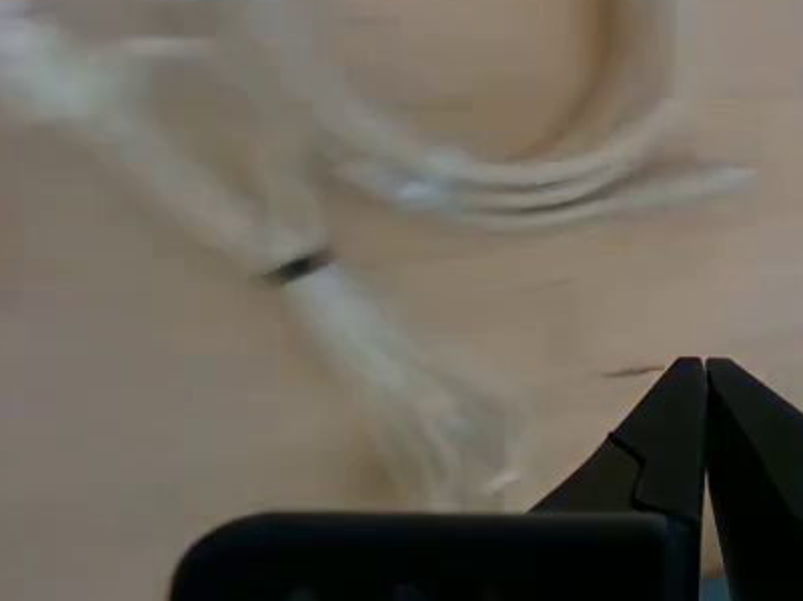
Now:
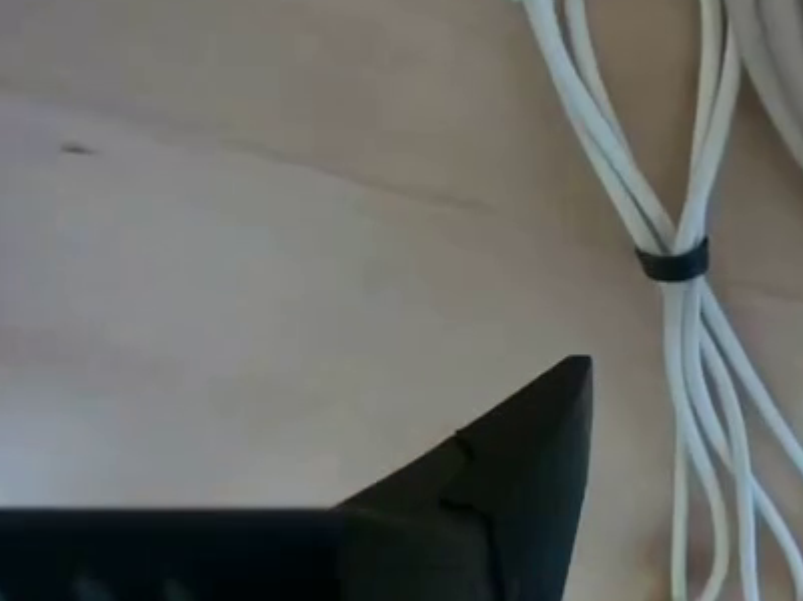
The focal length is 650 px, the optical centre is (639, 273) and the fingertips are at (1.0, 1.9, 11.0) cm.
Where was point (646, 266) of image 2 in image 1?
[271, 281]
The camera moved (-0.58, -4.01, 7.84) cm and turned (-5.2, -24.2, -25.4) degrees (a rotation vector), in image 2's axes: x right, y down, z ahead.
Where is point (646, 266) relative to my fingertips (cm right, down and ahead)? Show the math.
In image 1: (271, 281)
Lens distortion: small
Without the rotation = (271, 281) rotated by (5.2, 24.2, 25.4) degrees = (608, 141)
Shift in y = 141 − 266 = -125 px
Pixels from centre = 141 − 273 = -132 px
Depth = (focal length × move down − pixels from centre × move ahead) ÷ shift = (650 × (-4.01) − (-132) × 7.84) ÷ (-125) = (-2606.5 − (-1034.88)) ÷ (-125) = -1571.62 ÷ (-125) = 12.6 cm
Right of the camera = (x − centre x) × depth ÷ focal length = (646 − 639) × 12.6 ÷ 650 = 0.1 cm
Down from the camera = (y − centre y) × depth ÷ focal length = (266 − 273) × 12.6 ÷ 650 = -0.1 cm
Offset = (right, down, depth) − fingertips = (0.1, -0.1, 12.6) − (1.0, 1.9, 11.0) = (-0.9, -2.0, 1.6) cm
Would closing now pinch that exact spot? no
